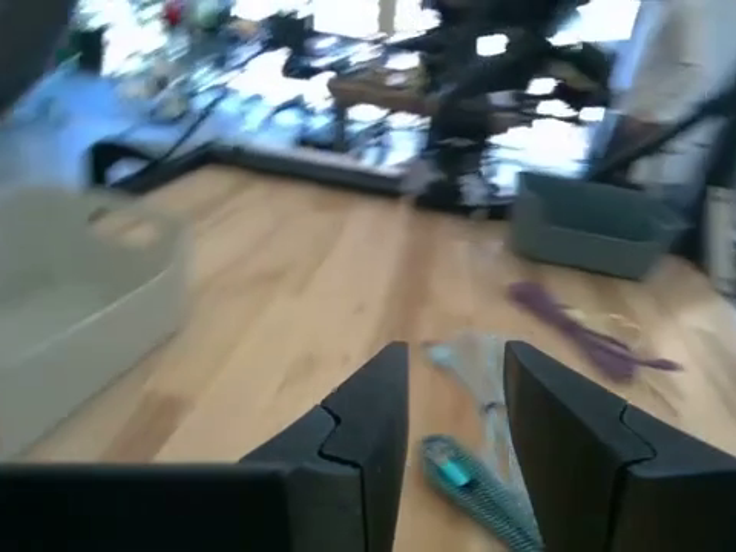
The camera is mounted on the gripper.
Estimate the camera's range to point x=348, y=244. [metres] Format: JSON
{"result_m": 0.573}
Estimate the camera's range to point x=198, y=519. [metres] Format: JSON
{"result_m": 0.037}
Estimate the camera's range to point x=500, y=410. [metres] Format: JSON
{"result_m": 0.339}
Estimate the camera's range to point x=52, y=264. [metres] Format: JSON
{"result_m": 0.415}
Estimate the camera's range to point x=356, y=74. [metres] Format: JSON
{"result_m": 2.076}
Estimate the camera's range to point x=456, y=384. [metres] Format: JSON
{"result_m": 0.366}
